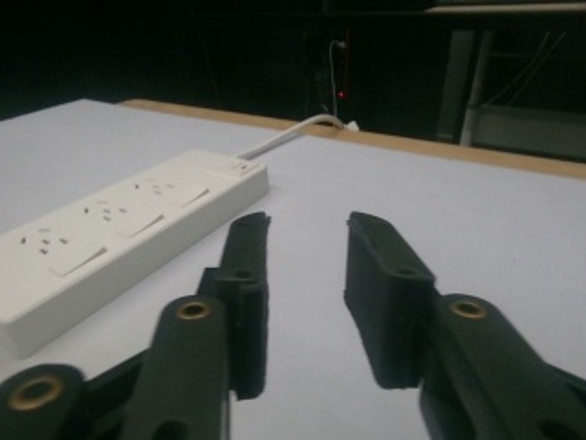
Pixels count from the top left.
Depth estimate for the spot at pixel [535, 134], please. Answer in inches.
61.7

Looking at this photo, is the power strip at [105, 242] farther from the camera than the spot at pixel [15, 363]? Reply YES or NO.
YES.

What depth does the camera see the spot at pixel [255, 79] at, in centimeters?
169.4

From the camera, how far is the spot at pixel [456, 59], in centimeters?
176.9

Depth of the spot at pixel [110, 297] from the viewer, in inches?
8.8

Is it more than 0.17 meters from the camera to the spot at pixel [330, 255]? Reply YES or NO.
YES.

